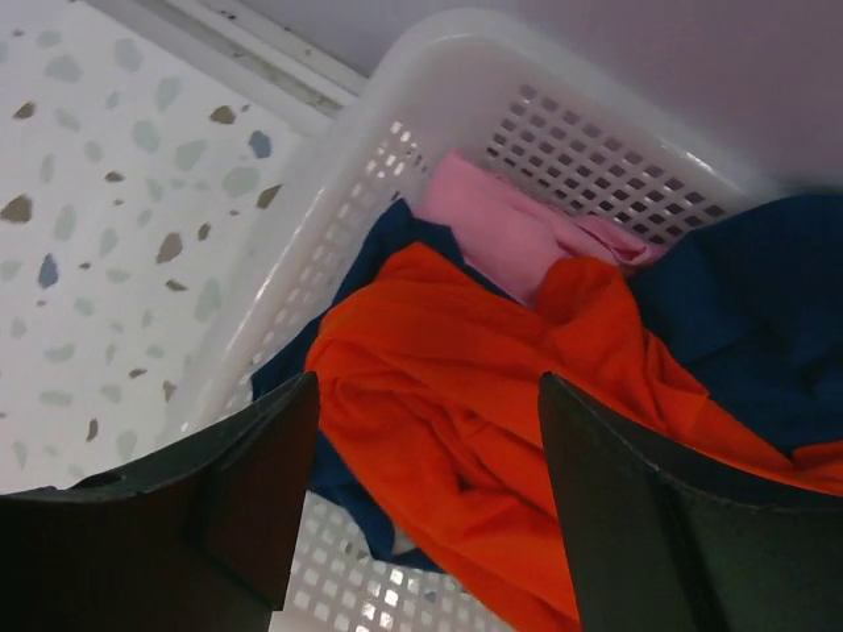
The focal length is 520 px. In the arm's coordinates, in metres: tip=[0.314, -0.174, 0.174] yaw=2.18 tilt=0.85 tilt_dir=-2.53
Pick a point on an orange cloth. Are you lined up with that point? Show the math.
Orange cloth: at (428, 362)
Where the gripper would land if it went straight down: (428, 364)
Offset right in the picture ≈ 0.001 m
Offset up in the picture ≈ 0.001 m
Picture right, in the arm's axes = (cos(yaw), sin(yaw)) = (cos(2.18), sin(2.18)) = (-0.572, 0.820)
Picture up, in the arm's axes = (-sin(yaw), cos(yaw)) = (-0.820, -0.572)
Move = offset right · picture right + offset up · picture up = 0.001 · (-0.572, 0.820) + 0.001 · (-0.820, -0.572) = (-0.001, 0.000) m
Target = tip + move = (0.314, -0.174) + (-0.001, 0.000) = (0.313, -0.174) m
Distance to move = √((-0.001)² + 0.000²) = 0.001 m
Lined up (within 0.02 m)? 0.001 < 0.02, so yes
